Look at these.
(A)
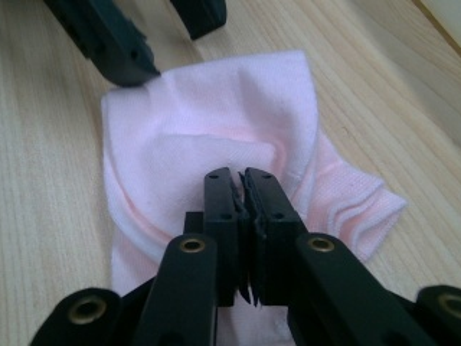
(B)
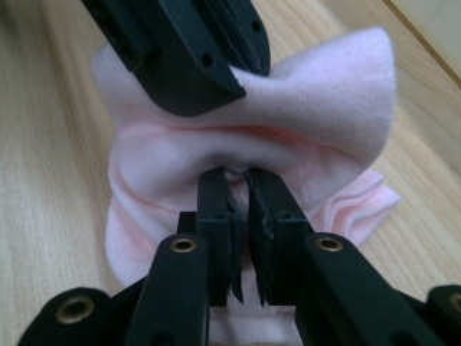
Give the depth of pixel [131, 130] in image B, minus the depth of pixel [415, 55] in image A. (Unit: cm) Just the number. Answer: -8.9
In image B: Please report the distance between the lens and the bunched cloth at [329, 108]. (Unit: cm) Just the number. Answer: 6.7
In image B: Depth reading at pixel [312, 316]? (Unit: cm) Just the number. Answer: 6.2
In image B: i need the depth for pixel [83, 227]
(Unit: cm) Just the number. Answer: 10.7
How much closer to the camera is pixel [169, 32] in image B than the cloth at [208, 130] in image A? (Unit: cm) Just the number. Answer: 4.6
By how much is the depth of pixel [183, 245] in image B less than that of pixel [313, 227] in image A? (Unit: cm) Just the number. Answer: 4.2
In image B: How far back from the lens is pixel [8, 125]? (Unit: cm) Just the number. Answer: 12.0
